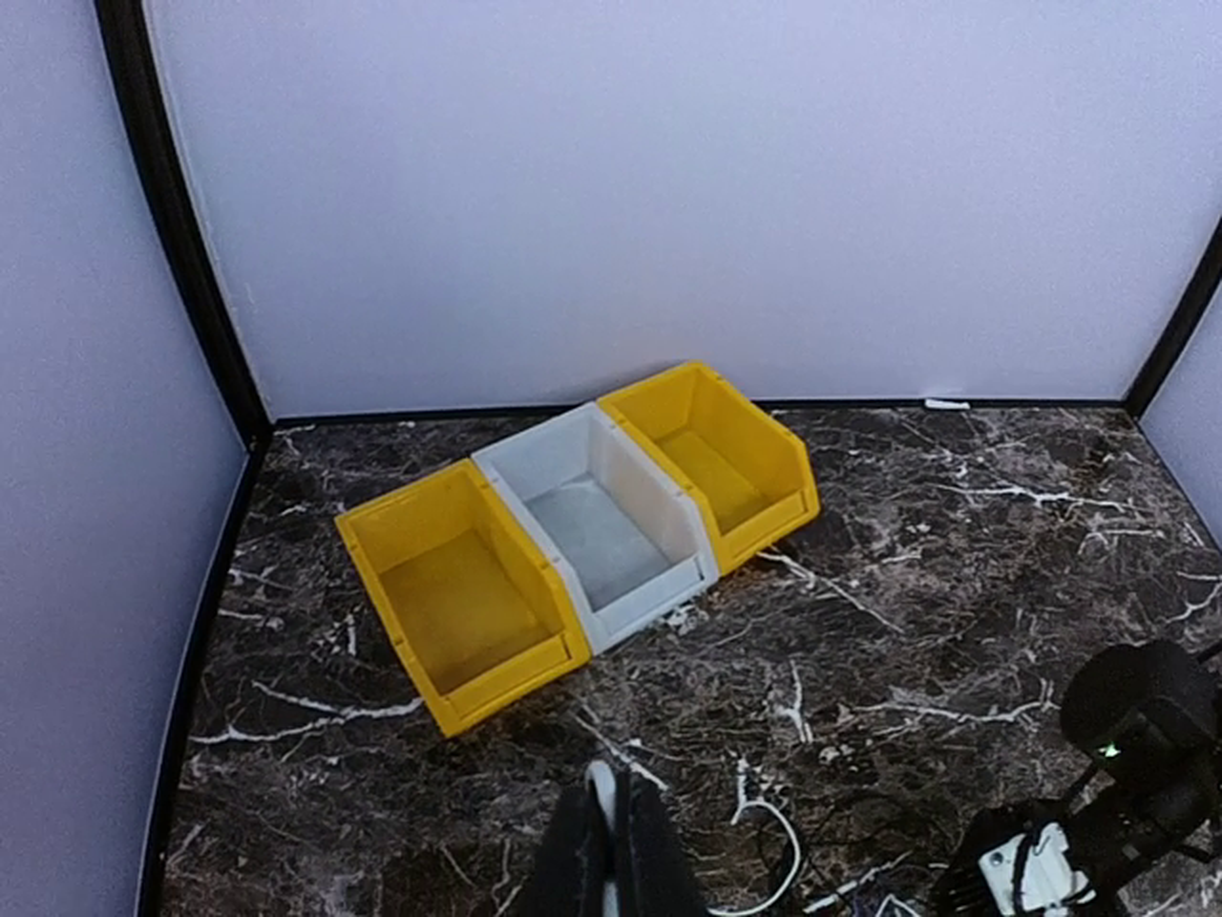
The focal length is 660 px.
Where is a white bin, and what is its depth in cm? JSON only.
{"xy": [621, 533], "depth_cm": 56.5}
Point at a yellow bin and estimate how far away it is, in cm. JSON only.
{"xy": [472, 606], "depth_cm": 51.0}
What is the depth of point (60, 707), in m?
0.32
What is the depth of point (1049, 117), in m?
0.48
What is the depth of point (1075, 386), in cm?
74.1
